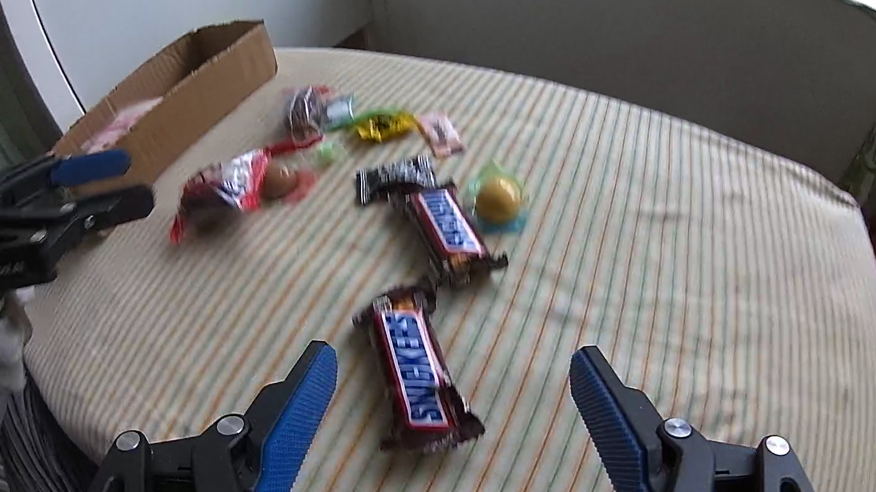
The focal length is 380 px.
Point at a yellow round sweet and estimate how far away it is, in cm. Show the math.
Pixel: (497, 203)
Opposite edges: (491, 222), (505, 177)
Apparent span = sqrt((505 - 491)^2 + (222 - 177)^2) = 47 px
Real span ≈ 2.7 cm
Distance = focal length * real span / apparent span = 380 * 2.7 / 47 = 21.8 cm
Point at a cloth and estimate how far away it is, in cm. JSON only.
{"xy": [721, 275], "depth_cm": 19.0}
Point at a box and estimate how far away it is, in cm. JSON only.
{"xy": [213, 68], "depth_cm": 26.9}
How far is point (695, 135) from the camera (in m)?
0.266
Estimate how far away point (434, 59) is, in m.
0.755
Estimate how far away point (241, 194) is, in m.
0.210
